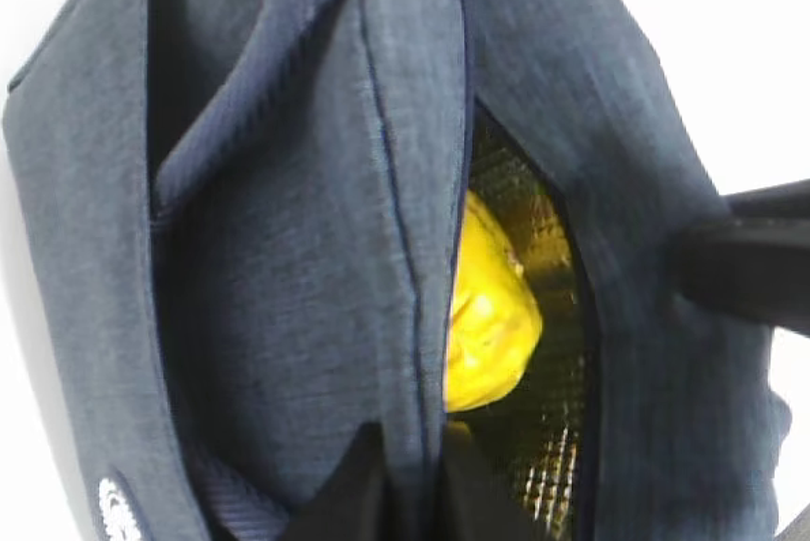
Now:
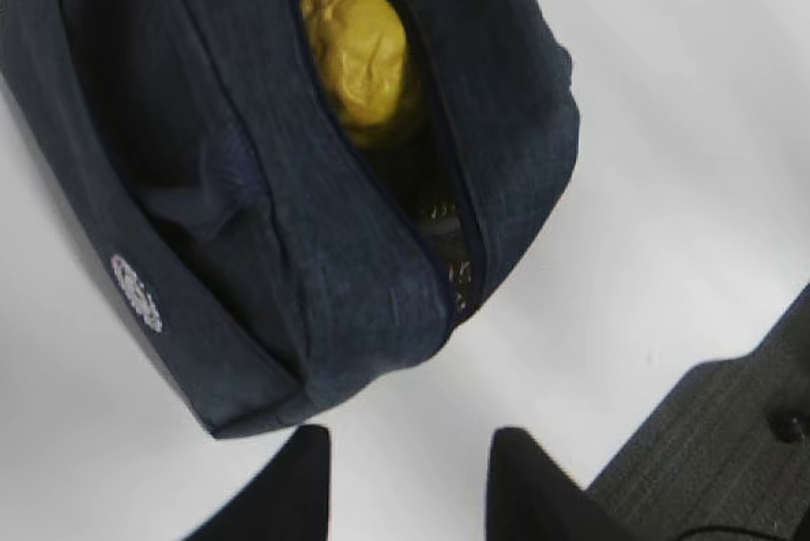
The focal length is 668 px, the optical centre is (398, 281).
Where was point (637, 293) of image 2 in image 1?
out of view
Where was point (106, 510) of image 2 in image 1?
out of view
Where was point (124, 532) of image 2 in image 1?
out of view
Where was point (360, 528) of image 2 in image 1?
out of view
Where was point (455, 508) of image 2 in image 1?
out of view
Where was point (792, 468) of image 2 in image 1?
out of view
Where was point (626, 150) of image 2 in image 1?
hidden
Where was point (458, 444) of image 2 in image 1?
out of view
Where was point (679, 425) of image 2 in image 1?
out of view
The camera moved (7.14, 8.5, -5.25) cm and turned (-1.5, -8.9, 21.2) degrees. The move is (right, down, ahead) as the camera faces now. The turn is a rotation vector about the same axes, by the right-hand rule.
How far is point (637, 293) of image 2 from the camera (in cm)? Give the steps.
Match in image 1: out of view, so can't triangulate
Estimated depth ≈ 43.9 cm
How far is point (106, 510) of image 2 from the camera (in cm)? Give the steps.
Match in image 1: out of view, so can't triangulate
Estimated depth ≈ 30.0 cm
